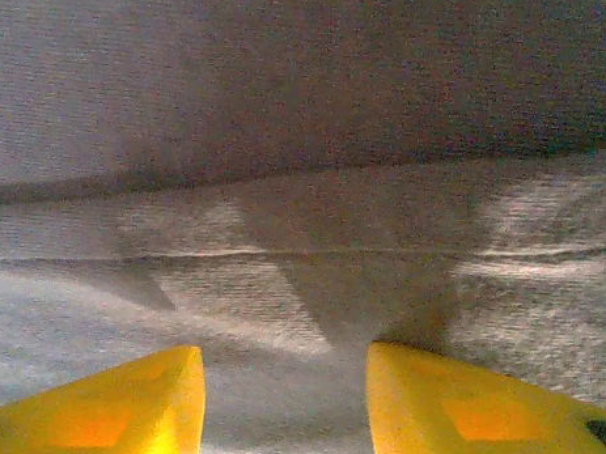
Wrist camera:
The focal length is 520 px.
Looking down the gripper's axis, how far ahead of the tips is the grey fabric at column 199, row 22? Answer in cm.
Approximately 0.5 centimetres.
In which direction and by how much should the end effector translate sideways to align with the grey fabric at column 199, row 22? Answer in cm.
Left 1.3 centimetres.
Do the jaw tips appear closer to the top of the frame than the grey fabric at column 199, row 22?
No.
